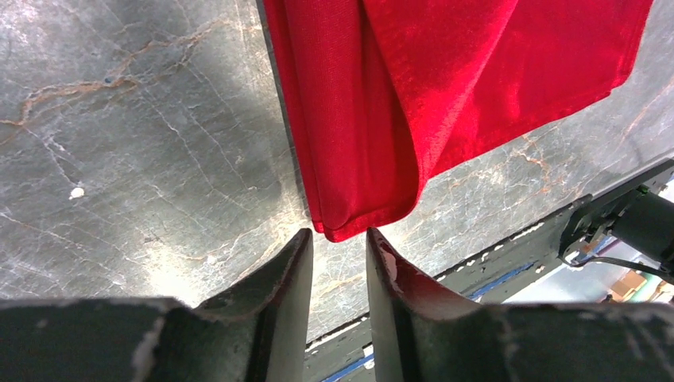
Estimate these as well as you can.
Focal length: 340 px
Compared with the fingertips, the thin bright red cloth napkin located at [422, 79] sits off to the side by 4cm right.
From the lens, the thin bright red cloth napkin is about 14cm away.
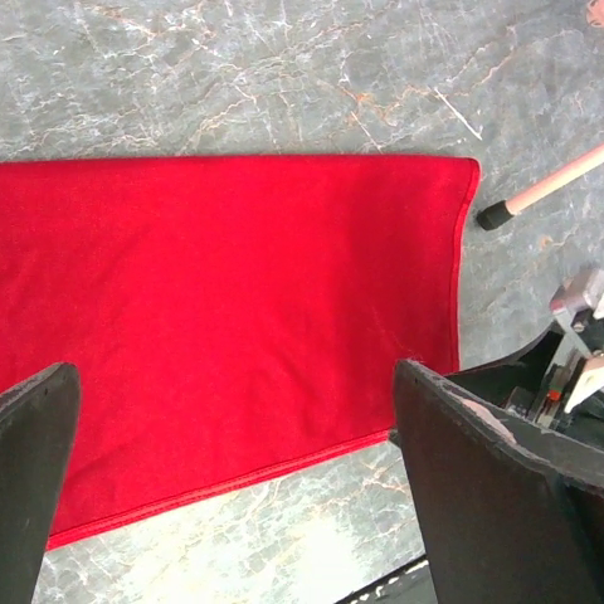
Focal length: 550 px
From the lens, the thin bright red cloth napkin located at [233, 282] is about 37cm away.
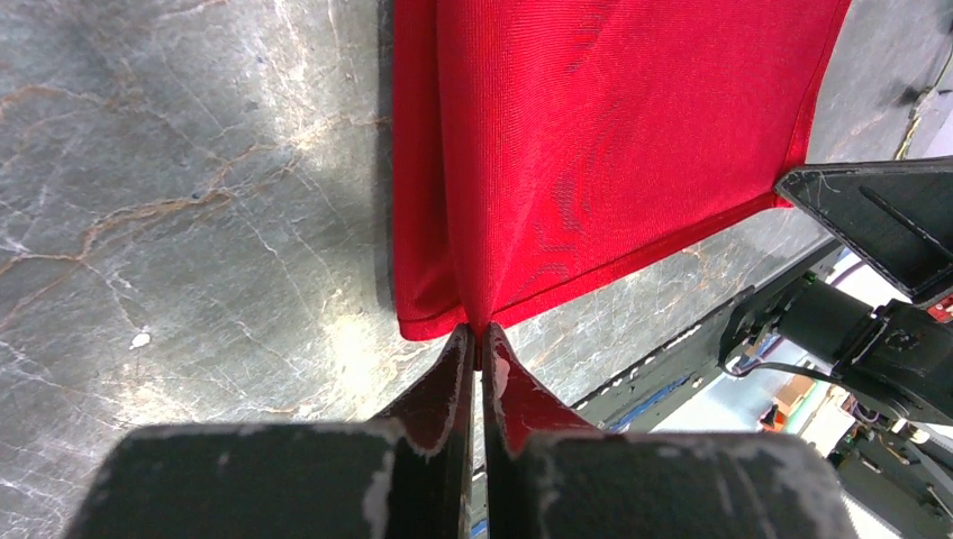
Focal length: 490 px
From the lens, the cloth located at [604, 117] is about 17cm away.
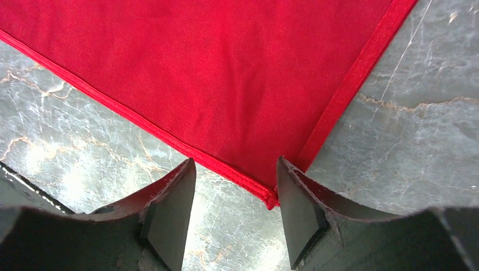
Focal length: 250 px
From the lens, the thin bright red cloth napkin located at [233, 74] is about 16cm away.
